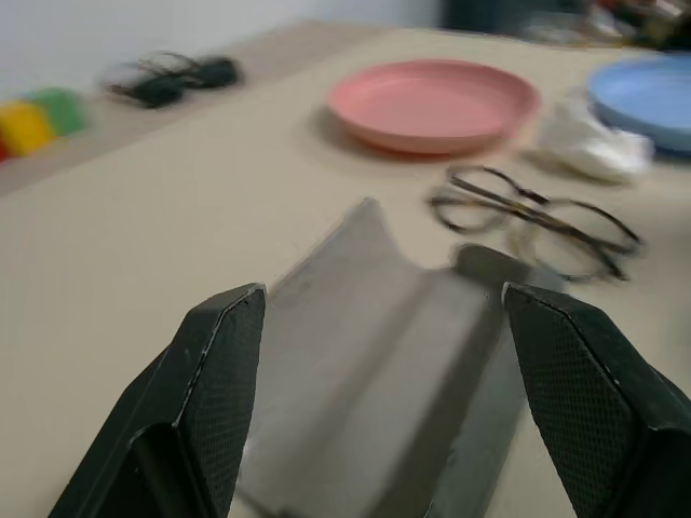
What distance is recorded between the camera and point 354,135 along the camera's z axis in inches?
14.50

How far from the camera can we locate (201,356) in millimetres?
66

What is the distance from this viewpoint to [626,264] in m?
0.24

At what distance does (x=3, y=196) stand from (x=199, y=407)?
0.43 meters

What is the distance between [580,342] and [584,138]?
11.40 inches

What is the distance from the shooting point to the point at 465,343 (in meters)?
0.20

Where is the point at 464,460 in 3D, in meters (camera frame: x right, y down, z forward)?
(0.037, 0.064, 0.135)

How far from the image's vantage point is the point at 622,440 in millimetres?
60

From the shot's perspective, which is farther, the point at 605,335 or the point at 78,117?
the point at 78,117

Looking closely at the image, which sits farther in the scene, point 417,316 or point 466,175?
point 466,175

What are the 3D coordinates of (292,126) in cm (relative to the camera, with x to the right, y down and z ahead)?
(-5.5, -13.4, 42.5)

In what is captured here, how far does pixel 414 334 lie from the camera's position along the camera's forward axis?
0.21m

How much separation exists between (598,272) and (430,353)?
11.0cm

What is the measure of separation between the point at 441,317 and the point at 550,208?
12.6 cm

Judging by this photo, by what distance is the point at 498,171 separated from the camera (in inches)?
12.84

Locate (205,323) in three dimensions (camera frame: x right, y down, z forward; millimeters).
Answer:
(-24, 11, 74)

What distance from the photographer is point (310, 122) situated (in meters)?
0.43

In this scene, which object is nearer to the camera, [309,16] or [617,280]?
[617,280]

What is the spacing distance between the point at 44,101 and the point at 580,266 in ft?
1.72

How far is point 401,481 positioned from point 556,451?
3.72 inches

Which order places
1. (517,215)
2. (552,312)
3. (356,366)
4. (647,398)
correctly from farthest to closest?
(517,215) → (356,366) → (552,312) → (647,398)

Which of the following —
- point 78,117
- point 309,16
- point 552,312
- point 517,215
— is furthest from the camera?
point 309,16

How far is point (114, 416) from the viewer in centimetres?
6.0
